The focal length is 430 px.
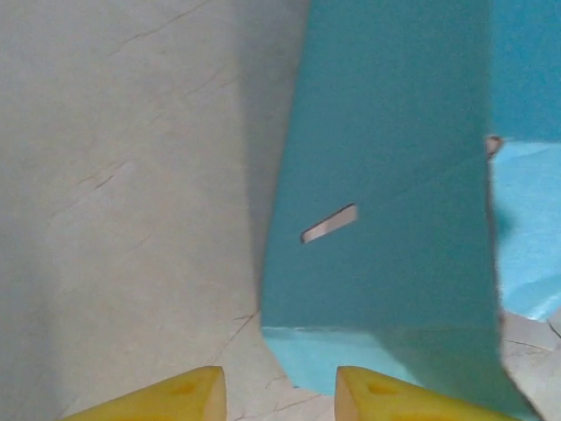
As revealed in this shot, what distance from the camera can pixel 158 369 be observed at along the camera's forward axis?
0.161m

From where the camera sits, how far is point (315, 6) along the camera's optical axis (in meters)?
0.212

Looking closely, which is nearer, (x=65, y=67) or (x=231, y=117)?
(x=65, y=67)

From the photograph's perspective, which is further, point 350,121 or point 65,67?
point 65,67

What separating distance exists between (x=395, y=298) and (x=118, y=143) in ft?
0.427

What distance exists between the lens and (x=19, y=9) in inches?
6.70

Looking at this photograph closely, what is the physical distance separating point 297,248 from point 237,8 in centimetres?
12.9

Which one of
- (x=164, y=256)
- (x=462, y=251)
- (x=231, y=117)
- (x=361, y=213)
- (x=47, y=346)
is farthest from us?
(x=231, y=117)

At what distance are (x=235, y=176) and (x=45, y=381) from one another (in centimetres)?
10.7

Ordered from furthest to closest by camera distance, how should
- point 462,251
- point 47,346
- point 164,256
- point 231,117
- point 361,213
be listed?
point 231,117 → point 164,256 → point 47,346 → point 361,213 → point 462,251

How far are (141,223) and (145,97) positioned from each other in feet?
0.178

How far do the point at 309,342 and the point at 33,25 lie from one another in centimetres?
16.1

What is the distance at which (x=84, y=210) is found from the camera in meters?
0.163

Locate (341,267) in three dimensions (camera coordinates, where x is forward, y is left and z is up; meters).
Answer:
(0.117, -0.017, -0.016)

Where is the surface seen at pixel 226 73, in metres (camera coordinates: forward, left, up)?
(0.201, 0.025, 0.063)

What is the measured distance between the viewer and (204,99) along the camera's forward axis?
193 millimetres

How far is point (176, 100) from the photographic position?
188 mm

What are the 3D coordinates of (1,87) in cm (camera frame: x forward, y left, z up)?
(16.1, 10.4, 4.6)

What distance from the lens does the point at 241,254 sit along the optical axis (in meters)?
0.184

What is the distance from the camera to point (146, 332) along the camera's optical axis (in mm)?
162

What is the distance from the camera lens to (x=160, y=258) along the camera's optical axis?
0.559 feet

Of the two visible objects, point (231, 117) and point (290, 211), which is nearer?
point (290, 211)
